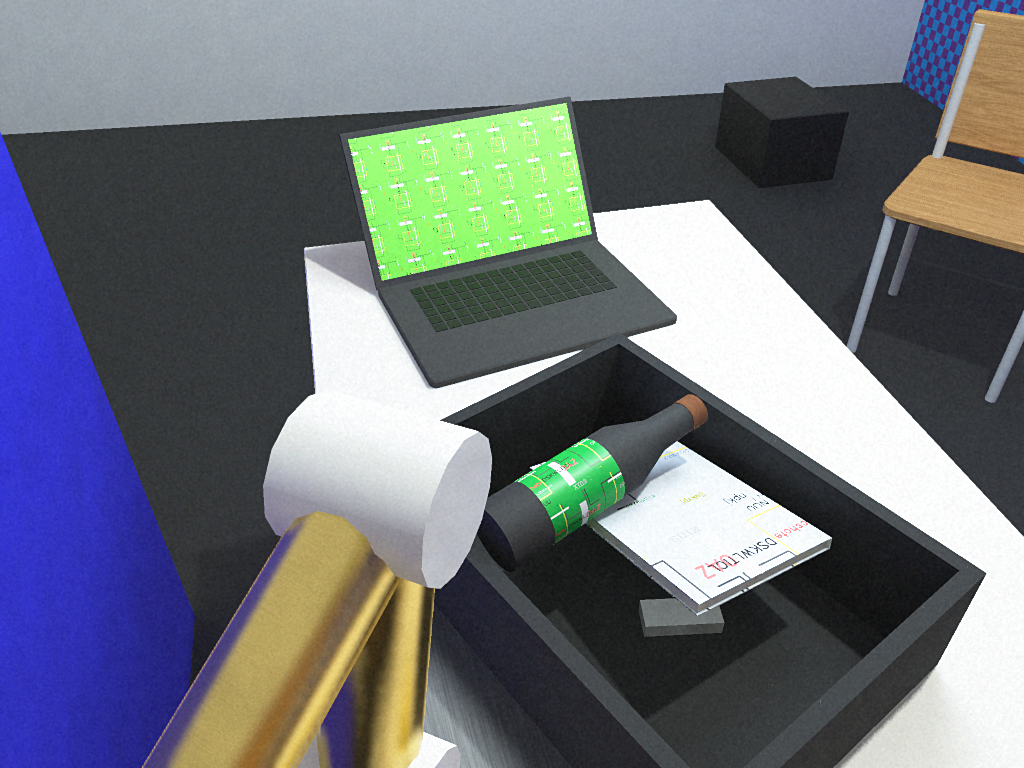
the block at (x=677, y=619) z distance from camera: 718 millimetres
farthest of the bottle at (x=580, y=483) and the laptop at (x=490, y=241): The laptop
the surface at (x=337, y=234) distance to camera: 3005 millimetres
range to the book at (x=705, y=531): 687 millimetres
the surface at (x=423, y=103) minus the surface at (x=884, y=565) depth: 3251 millimetres
